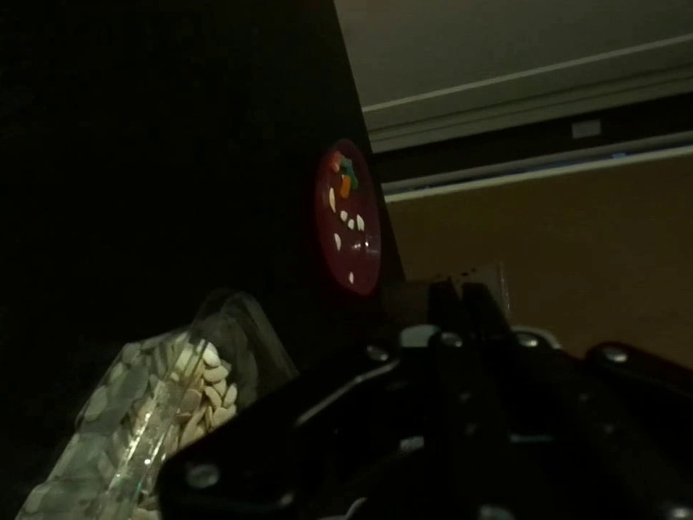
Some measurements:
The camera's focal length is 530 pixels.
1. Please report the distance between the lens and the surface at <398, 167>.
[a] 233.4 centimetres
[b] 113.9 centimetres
[a] 233.4 centimetres
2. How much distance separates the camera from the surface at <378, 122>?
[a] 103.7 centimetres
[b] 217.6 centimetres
[b] 217.6 centimetres
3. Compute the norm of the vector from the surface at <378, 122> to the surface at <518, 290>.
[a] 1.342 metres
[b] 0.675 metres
[a] 1.342 metres
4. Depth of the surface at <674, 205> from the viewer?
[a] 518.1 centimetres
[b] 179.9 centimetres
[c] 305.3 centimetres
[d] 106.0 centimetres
[d] 106.0 centimetres
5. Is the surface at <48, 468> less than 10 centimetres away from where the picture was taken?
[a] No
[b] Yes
[a] No
